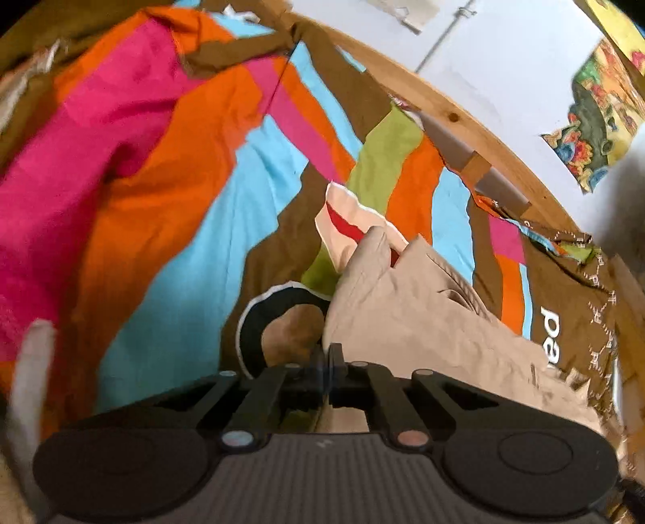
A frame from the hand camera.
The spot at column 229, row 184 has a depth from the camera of 179mm.
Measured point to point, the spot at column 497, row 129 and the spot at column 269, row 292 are 632mm apart.
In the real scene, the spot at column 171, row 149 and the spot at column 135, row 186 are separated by 28mm, point to point.
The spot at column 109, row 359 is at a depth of 99mm.
